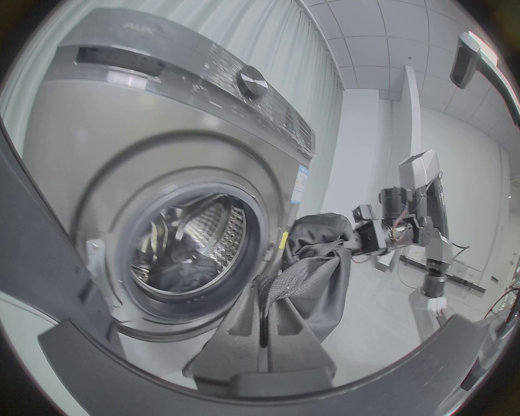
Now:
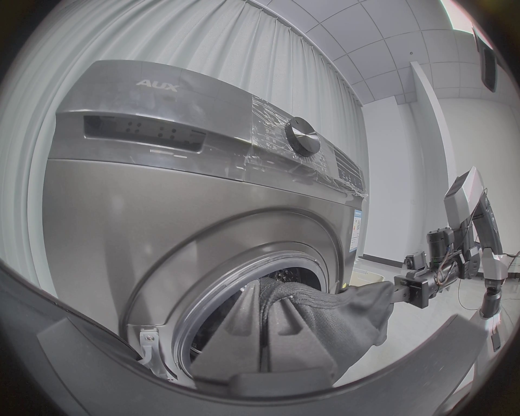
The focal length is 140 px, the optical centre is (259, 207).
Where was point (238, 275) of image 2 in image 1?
[177, 187]
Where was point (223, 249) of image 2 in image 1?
[166, 161]
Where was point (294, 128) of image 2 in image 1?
[243, 74]
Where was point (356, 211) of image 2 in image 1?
[301, 167]
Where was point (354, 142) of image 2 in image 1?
[325, 120]
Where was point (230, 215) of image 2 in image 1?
[174, 130]
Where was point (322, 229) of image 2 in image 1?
[263, 170]
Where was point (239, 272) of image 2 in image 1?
[179, 185]
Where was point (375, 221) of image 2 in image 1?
[331, 198]
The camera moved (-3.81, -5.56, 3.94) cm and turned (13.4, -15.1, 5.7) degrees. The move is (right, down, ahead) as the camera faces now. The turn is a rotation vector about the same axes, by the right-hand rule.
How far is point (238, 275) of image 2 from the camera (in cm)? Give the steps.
Same point in image 1: (177, 187)
Lens distortion: too large to triangulate
Estimated depth ≈ 15.8 cm
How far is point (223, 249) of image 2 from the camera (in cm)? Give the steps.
Same point in image 1: (166, 161)
Lens distortion: too large to triangulate
Estimated depth ≈ 15.2 cm
